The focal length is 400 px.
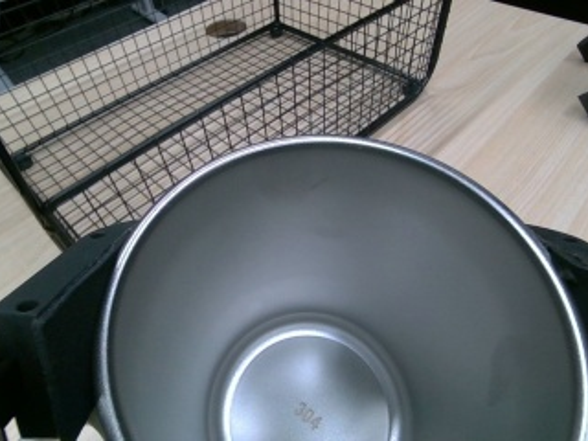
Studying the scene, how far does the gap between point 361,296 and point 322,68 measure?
35.0 centimetres

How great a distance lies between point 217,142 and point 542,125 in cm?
27.5

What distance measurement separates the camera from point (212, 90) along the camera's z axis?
1.281 ft

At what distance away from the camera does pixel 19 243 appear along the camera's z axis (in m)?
0.278

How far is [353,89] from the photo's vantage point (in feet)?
1.246

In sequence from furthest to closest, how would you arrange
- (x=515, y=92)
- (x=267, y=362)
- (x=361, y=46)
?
(x=361, y=46) > (x=515, y=92) > (x=267, y=362)

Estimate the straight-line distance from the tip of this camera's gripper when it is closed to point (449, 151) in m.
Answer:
0.244

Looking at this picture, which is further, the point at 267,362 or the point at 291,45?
the point at 291,45

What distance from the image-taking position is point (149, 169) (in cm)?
31.6

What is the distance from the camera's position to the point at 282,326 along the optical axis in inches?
4.25

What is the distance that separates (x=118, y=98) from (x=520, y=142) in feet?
1.212

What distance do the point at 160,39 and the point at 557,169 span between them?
16.93 inches

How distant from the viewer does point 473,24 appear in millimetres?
459

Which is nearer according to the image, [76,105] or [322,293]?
[322,293]

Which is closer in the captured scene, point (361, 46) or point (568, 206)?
point (568, 206)

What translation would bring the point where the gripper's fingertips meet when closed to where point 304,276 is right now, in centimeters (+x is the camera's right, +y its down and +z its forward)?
(-0.7, 0.7, -1.1)

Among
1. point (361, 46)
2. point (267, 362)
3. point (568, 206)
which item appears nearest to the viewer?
point (267, 362)

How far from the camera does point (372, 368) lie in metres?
0.104

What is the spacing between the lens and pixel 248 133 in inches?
13.25

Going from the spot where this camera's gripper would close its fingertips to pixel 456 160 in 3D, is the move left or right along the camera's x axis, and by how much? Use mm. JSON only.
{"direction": "right", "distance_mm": 118}

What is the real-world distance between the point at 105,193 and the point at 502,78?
0.373 meters

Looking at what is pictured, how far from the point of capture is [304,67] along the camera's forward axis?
0.413 metres

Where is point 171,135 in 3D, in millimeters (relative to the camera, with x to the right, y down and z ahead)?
(-59, -41, 191)

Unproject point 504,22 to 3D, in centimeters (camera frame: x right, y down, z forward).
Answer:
(24.3, -22.8, 45.8)

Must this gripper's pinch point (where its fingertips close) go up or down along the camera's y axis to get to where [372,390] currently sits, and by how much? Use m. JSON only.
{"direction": "down", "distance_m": 0.036}

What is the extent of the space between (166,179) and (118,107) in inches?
4.91

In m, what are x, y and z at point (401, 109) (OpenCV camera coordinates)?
(0.095, -0.098, 0.353)
